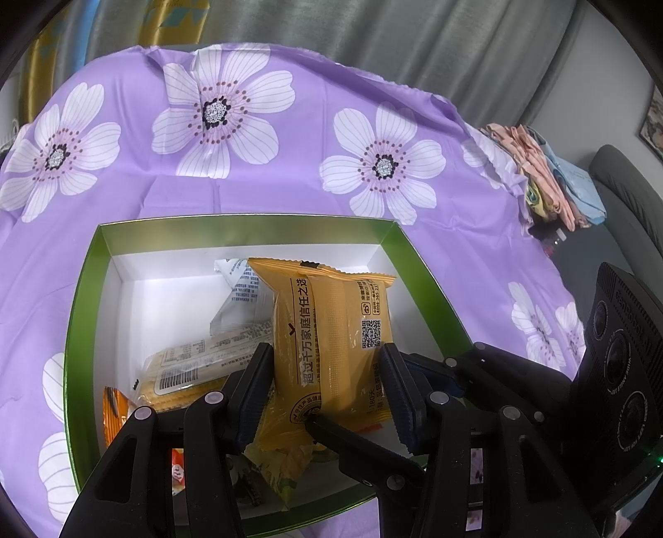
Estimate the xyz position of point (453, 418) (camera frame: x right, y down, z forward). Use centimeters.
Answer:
(3.7, 4.1, 6.2)

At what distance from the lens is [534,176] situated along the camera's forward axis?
452mm

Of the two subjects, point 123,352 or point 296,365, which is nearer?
point 296,365

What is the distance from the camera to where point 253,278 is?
17.1cm

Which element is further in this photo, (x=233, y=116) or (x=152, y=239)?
(x=233, y=116)

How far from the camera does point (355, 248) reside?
25.1cm

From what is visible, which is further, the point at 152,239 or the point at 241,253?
the point at 241,253

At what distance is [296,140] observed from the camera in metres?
0.34

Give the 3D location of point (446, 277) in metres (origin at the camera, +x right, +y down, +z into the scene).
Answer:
(0.159, -0.008, 0.322)

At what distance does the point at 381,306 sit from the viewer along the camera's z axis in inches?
4.83

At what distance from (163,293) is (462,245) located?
43.4 cm

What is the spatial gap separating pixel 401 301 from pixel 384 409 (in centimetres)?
14.1

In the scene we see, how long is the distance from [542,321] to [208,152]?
2.241 ft

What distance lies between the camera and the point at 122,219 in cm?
20.4

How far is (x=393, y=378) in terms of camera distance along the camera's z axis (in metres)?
0.09

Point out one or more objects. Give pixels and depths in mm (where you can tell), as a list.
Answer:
- orange snack packet (332, 331): 105 mm
- yellow cracker pack (195, 373): 123 mm
- green box (79, 315)

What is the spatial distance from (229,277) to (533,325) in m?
0.50

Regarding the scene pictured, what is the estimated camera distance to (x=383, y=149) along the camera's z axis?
0.39 meters
